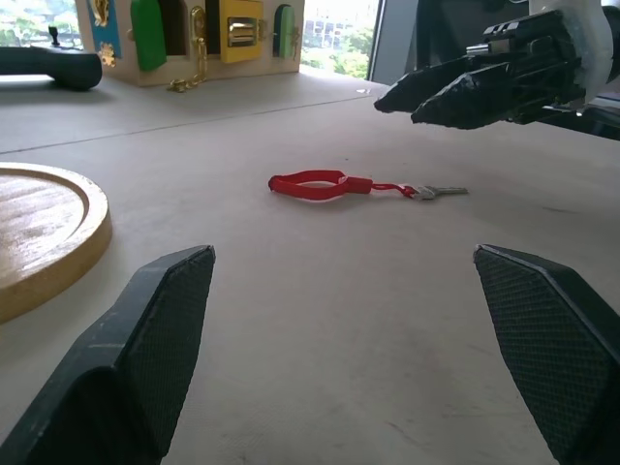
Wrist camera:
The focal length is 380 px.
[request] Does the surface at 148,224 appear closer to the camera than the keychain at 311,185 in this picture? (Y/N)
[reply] Y
